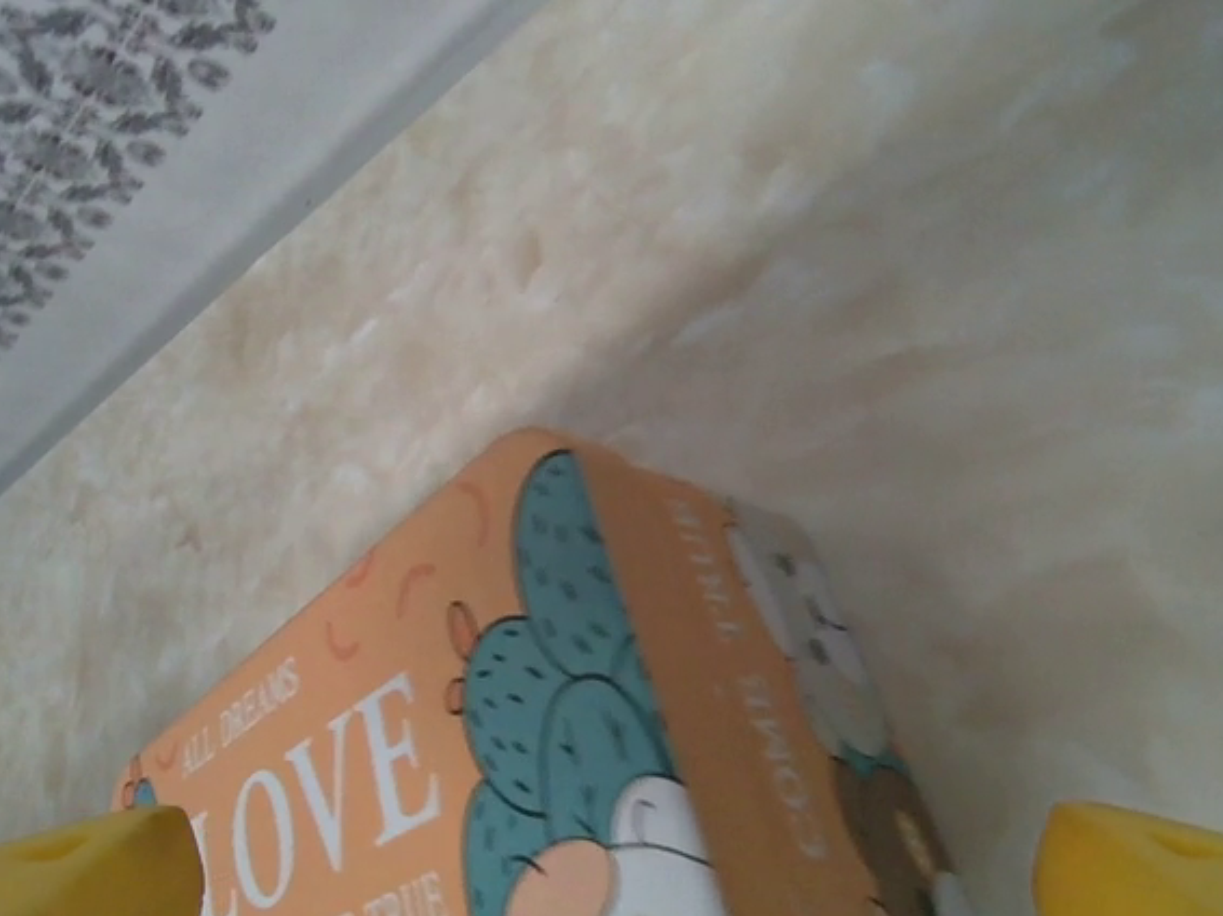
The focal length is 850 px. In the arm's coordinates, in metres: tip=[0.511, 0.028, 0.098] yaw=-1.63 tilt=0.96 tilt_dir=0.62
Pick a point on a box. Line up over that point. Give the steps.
Box: at (562, 776)
Spot straight below the gripper: (695, 838)
Error right in the picture ≈ -0.018 m
Error up in the picture ≈ 0.007 m
Picture right, in the arm's axes = (cos(yaw), sin(yaw)) = (cos(-1.63), sin(-1.63)) = (-0.059, -0.998)
Picture up, in the arm's axes = (-sin(yaw), cos(yaw)) = (0.998, -0.059)
Move = error right × picture right + error up × picture up = -0.018 × (-0.059, -0.998) + 0.007 × (0.998, -0.059) = (0.008, 0.018) m
Target = tip + move = (0.511, 0.028) + (0.008, 0.018) = (0.519, 0.046) m
Length of the move = √(0.008² + 0.018²) = 0.01970 m
Lined up before the move (within 0.02 m)? 0.01970 < 0.02, so yes
